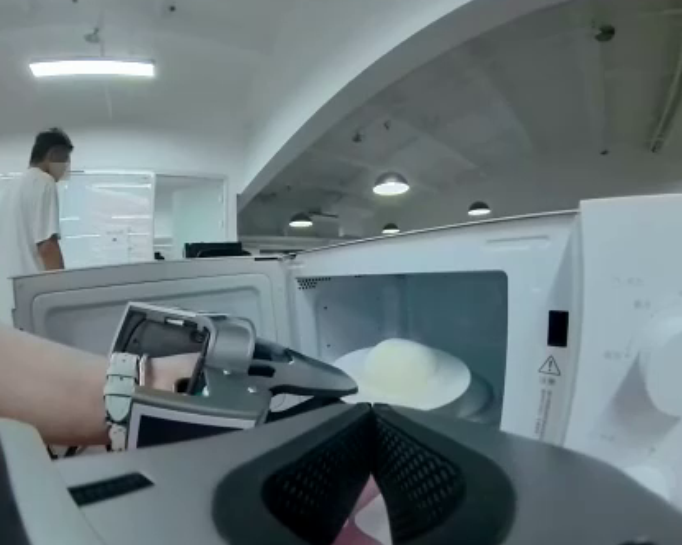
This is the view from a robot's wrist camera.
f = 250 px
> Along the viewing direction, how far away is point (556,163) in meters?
3.41 metres
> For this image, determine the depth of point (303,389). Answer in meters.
0.17 metres
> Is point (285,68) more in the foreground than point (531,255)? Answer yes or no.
No
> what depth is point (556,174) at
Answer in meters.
3.44 metres
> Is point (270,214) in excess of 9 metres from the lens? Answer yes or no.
No
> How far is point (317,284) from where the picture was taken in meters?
0.37 metres
